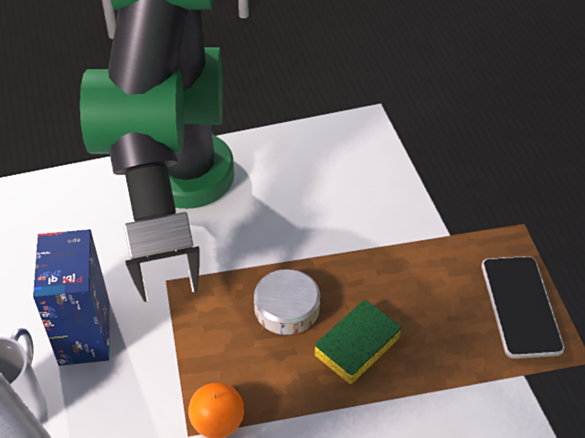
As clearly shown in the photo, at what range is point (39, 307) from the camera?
1.004 meters

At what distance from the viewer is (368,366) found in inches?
43.29

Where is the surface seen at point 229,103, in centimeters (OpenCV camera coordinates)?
(-16.6, -30.6, 233.6)

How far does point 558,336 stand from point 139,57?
625 millimetres

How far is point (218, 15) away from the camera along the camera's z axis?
2.578 metres

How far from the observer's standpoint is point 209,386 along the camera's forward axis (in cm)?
102.4

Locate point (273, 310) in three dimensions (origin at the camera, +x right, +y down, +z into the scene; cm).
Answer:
(-2.4, 11.6, 111.6)

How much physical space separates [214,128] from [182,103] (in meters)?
1.184

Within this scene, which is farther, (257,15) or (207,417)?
(257,15)

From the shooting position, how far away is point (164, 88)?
102.3cm

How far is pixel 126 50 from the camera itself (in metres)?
1.005

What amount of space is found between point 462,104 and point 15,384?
5.393 ft

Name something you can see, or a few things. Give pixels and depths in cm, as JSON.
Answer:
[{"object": "can", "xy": [287, 301], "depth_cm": 112.5}, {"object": "phone", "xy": [522, 307], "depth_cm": 115.5}]

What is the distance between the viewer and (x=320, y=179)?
1.311 m

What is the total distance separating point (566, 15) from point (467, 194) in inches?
31.67

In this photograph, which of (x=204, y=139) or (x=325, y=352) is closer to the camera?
(x=325, y=352)

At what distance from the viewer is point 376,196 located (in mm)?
1290

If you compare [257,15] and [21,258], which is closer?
[21,258]
